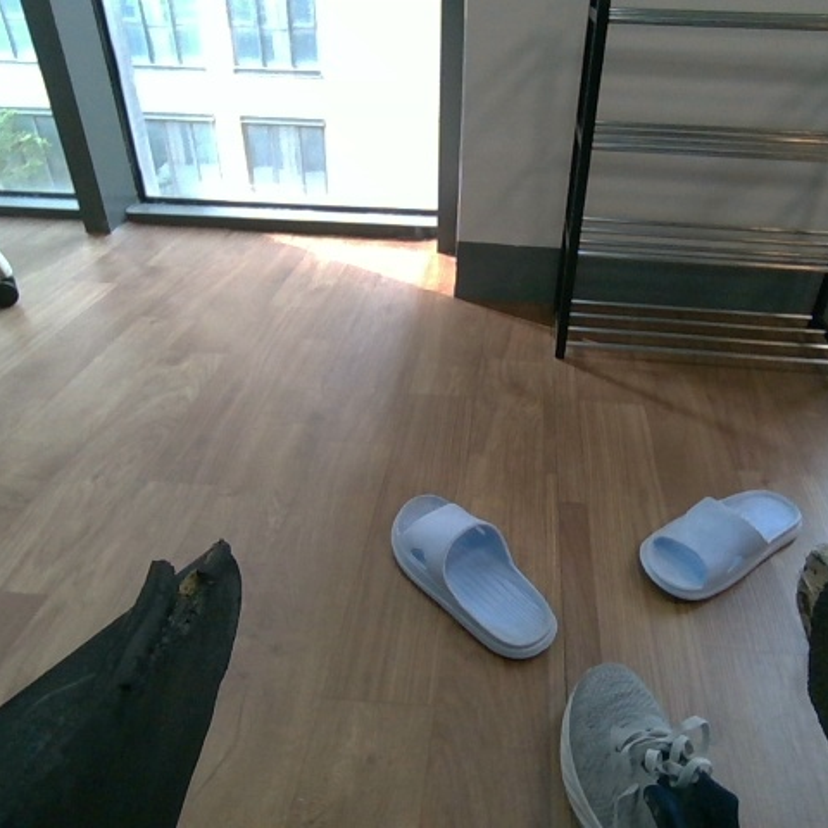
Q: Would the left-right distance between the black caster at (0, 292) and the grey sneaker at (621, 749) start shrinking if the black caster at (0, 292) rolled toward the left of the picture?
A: no
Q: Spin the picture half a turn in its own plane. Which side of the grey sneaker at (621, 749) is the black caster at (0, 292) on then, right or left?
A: right
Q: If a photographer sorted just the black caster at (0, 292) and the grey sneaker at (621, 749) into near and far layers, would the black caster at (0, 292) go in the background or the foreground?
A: the background
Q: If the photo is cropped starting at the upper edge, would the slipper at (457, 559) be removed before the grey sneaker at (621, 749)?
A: yes
